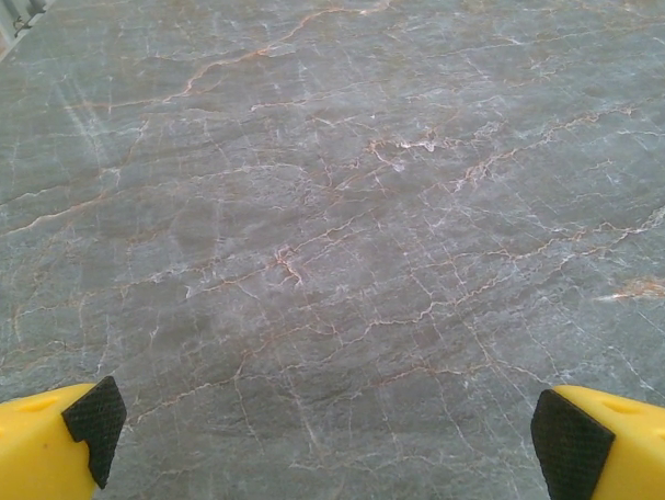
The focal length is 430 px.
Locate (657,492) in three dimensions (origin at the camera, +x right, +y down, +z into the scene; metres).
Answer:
(0.047, 0.035, 0.064)

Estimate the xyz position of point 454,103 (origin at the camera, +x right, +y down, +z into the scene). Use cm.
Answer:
(7.5, -9.0, 26.7)

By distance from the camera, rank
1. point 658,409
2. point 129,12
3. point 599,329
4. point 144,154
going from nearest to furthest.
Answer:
point 658,409, point 599,329, point 144,154, point 129,12

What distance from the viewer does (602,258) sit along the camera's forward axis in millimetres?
196

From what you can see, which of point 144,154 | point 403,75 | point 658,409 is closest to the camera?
point 658,409

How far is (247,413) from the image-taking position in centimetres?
15.6

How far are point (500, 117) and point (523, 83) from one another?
0.04 m

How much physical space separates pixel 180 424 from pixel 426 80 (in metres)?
0.25

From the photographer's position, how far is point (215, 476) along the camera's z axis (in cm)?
14.4

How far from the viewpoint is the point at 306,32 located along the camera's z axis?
323mm

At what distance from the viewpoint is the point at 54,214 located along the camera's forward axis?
0.21 meters

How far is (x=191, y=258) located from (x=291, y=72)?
15.9 cm

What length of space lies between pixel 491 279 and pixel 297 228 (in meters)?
0.09

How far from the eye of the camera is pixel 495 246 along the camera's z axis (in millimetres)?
201

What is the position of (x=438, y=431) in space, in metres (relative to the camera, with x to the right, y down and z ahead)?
(0.037, 0.064, 0.153)

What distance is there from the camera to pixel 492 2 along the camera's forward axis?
349 millimetres

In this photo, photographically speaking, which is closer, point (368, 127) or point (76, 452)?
point (76, 452)

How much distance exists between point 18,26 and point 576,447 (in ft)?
1.71

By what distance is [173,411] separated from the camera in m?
0.16

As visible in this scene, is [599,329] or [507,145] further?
[507,145]

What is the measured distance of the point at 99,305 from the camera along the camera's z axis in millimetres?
183

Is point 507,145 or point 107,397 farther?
point 507,145

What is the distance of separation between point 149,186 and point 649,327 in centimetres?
24.0
